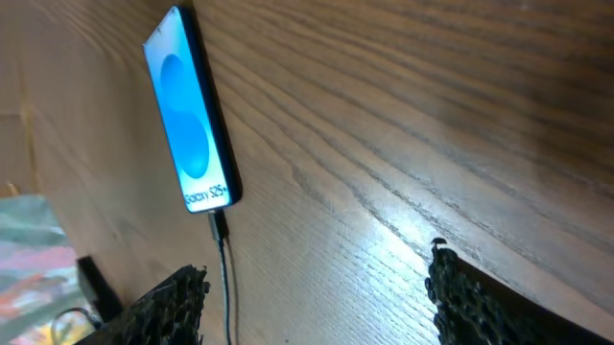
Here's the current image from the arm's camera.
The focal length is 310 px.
> In order to align with the phone, should the arm translate left or right?
Left
> how far till the fingertips are even with the phone
Report lengths in m.
Approx. 0.158 metres
